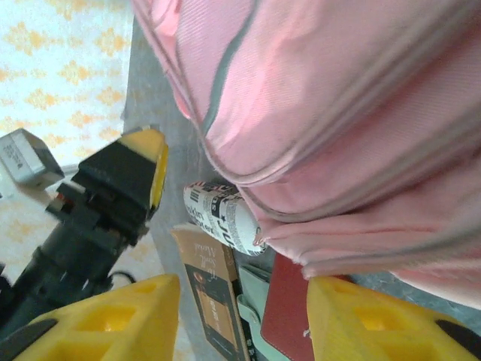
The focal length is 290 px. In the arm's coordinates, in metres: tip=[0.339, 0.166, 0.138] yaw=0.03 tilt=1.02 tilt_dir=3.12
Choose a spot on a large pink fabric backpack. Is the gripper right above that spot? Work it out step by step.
Large pink fabric backpack: pixel (336, 108)
Spot straight below the gripper: (344, 242)
Error right in the image ≈ -0.011 m
Error up in the image ≈ 0.050 m
Image right, in the arm's axes = (cos(yaw), sin(yaw)) = (cos(0.03), sin(0.03)) = (1.000, 0.030)
Image up, in the arm's axes = (-sin(yaw), cos(yaw)) = (-0.030, 1.000)
Move = error right × image right + error up × image up = -0.011 × (1.000, 0.030) + 0.050 × (-0.030, 1.000) = (-0.012, 0.050) m
Goal = tip + move = (0.339, 0.166) + (-0.012, 0.050) = (0.327, 0.216) m
Length of the move = √((-0.012)² + 0.050²) = 0.051 m
Lined up (within 0.02 m)? 0.051 ≥ 0.02, so no
